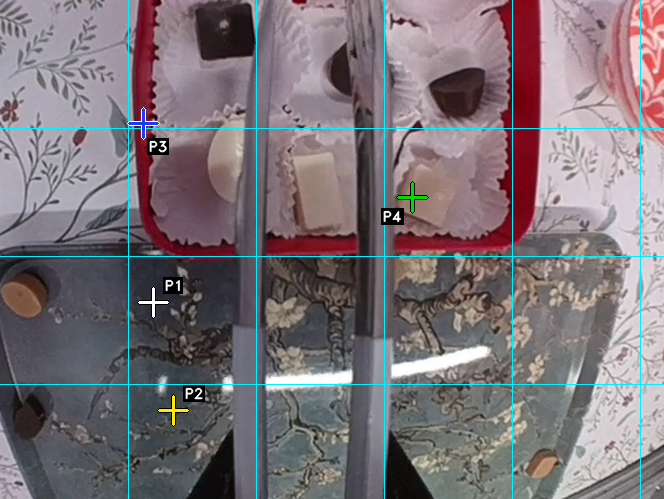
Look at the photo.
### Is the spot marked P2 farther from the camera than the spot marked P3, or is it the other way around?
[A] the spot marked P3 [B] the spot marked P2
B

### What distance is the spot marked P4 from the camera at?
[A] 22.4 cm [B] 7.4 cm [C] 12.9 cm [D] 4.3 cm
A

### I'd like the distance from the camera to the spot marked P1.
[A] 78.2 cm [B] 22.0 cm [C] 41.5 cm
B

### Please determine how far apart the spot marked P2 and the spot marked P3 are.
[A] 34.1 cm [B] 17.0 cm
B

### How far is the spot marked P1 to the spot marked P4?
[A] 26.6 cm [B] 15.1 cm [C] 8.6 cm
B

